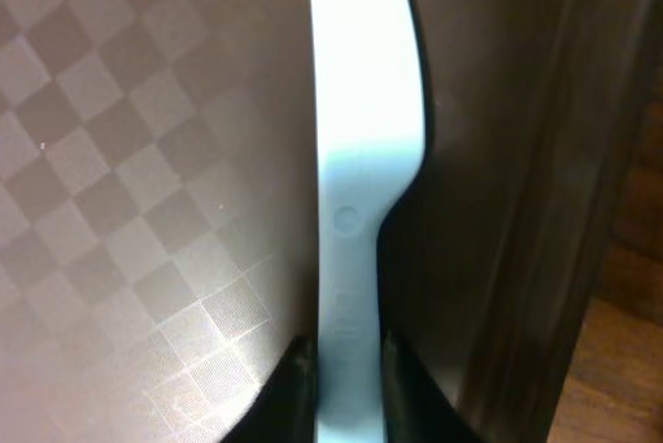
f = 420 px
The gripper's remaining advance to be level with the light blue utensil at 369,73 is 2.3 cm.
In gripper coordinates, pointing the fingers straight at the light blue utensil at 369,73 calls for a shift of 0.4 cm right and 6.1 cm up.
